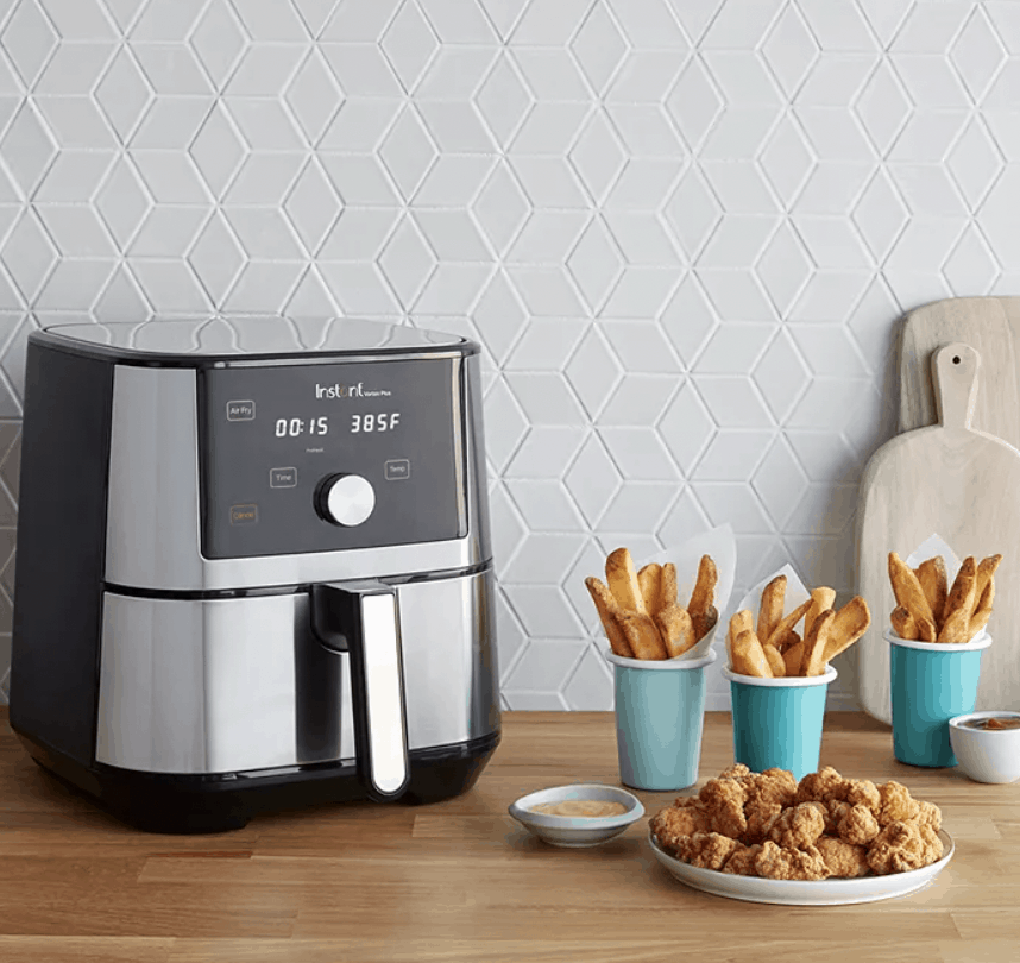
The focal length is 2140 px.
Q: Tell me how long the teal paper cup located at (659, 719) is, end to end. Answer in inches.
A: Roughly 3.6 in.
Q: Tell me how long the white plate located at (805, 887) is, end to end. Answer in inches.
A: Roughly 6.6 in.
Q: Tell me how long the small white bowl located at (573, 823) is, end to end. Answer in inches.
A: Roughly 3.4 in.
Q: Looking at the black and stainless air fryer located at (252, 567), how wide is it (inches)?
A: Roughly 12.3 in.
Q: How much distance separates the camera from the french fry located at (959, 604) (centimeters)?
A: Roughly 152.7 cm.
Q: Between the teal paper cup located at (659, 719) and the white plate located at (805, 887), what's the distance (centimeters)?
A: Roughly 23.4 cm.
